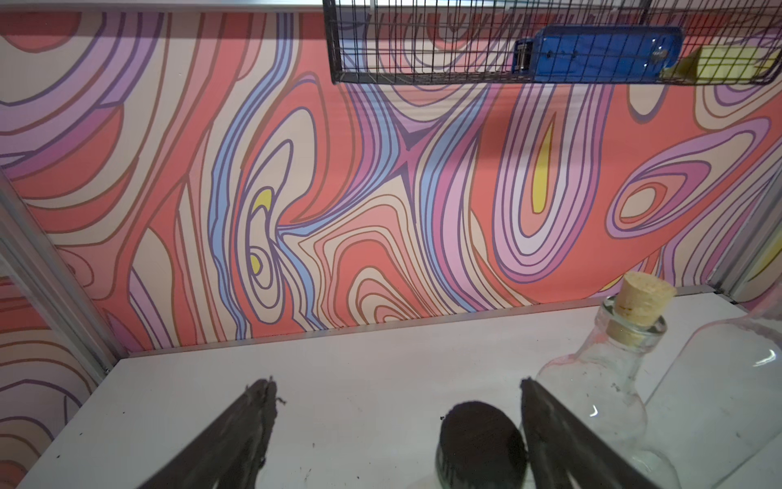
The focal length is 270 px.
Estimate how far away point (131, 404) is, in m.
0.389
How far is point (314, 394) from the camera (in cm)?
39.8
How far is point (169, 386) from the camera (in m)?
0.412
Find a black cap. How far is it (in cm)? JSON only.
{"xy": [480, 445], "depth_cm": 9.1}
